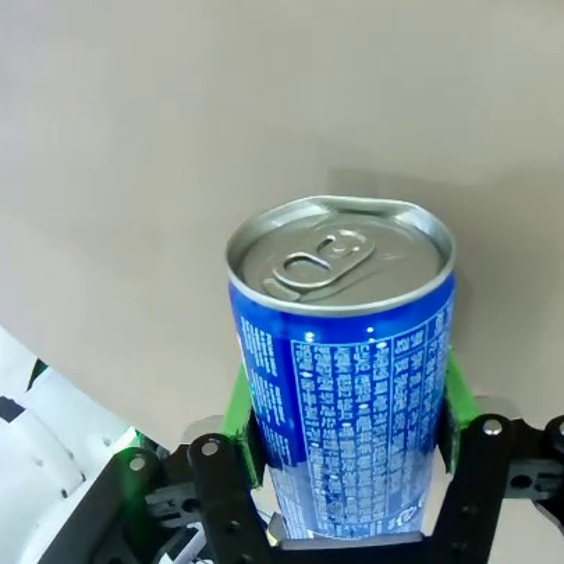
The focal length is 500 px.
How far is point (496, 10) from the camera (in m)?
0.117
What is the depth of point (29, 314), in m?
0.308
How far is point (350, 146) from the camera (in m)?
0.151
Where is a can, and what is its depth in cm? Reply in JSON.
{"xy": [344, 357], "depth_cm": 9.8}
